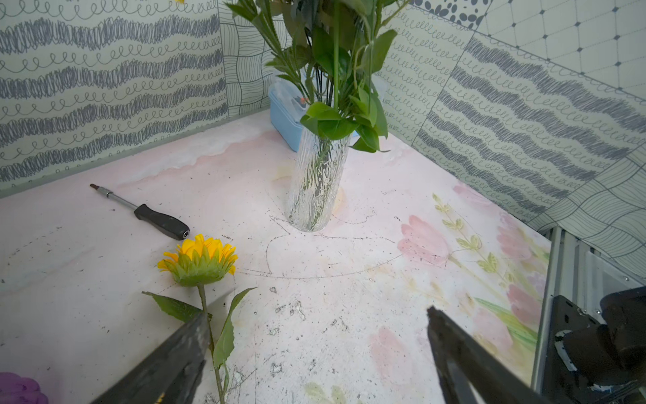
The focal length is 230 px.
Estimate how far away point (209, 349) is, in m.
0.274
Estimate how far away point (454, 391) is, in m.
0.079
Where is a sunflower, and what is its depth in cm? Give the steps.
Position in the image: (203, 261)
Edge pixels: (189, 239), (207, 283)
Size in the image = √((207 − 189)² + (283 − 239)²) = 48 px
Physical size ≈ 5.8 cm
Distance from the camera = focal length × physical size ÷ size in the image = 230 × 5.8 ÷ 48 = 27.8 cm
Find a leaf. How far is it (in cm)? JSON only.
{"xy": [223, 349], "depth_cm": 25.9}
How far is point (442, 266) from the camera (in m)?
0.414
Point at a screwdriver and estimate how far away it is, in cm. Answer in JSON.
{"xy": [169, 225], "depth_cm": 33.8}
